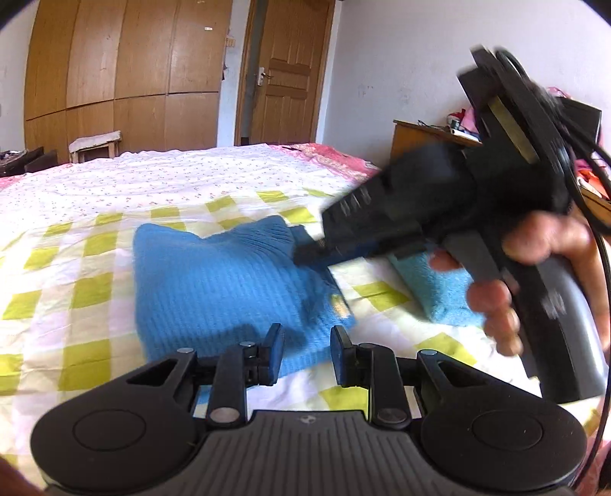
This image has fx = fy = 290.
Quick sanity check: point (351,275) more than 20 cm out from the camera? Yes.
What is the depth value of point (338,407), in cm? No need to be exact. 20 cm.
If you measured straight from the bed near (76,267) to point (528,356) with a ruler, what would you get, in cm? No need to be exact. 47 cm.
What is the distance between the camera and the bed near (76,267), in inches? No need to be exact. 12 in.
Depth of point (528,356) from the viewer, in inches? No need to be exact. 4 in.
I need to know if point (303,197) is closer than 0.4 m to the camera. No.
